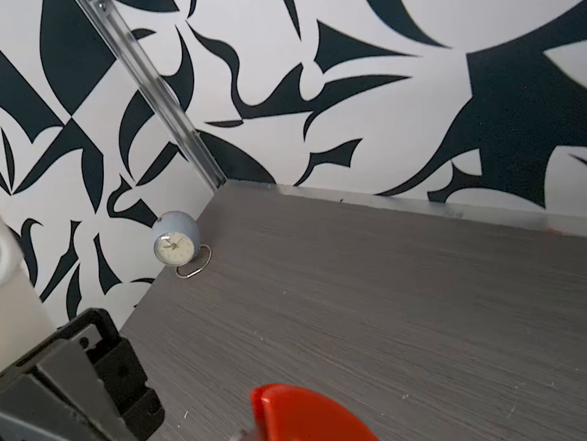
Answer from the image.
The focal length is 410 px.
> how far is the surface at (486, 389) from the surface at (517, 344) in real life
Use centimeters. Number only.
5.0
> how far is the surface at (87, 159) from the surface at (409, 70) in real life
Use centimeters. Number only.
49.8
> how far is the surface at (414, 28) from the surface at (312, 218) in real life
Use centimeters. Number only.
27.3
